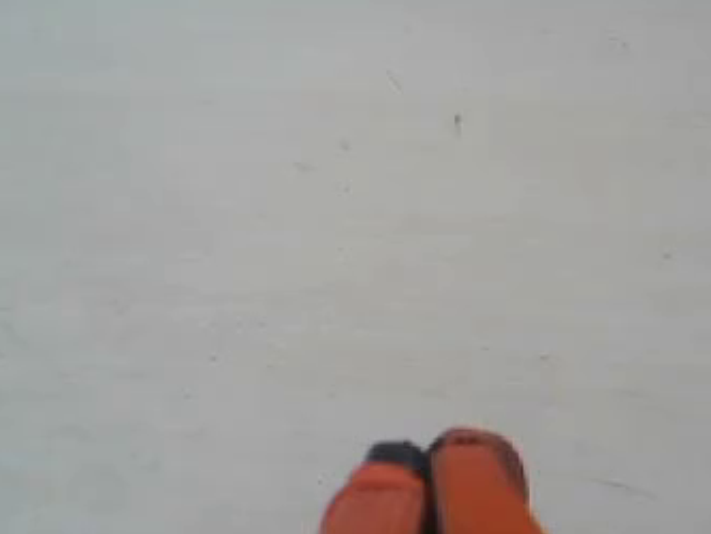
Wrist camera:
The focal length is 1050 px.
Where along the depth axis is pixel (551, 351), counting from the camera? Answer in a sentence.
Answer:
From the viewpoint of this photo, pixel (551, 351) is 37.7 centimetres away.
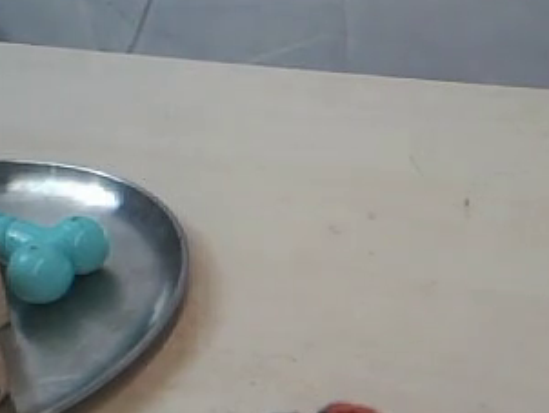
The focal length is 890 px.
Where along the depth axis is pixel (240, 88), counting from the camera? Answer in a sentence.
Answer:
From the viewpoint of this photo, pixel (240, 88) is 70.1 centimetres away.
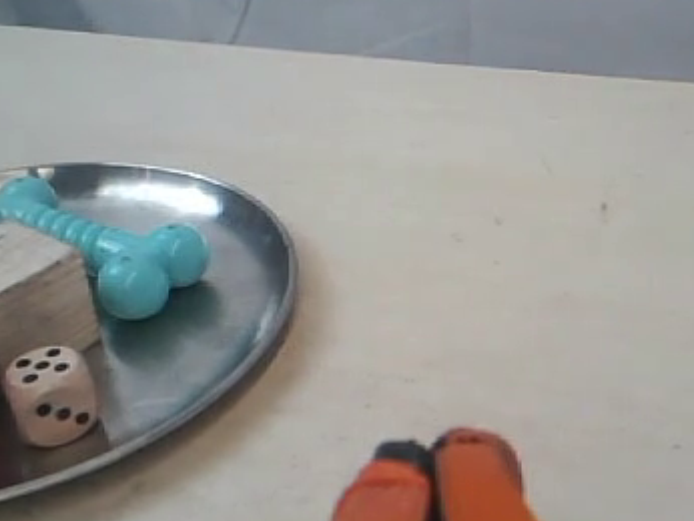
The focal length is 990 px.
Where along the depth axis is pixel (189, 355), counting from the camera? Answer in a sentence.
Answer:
From the viewpoint of this photo, pixel (189, 355) is 44.1 centimetres away.
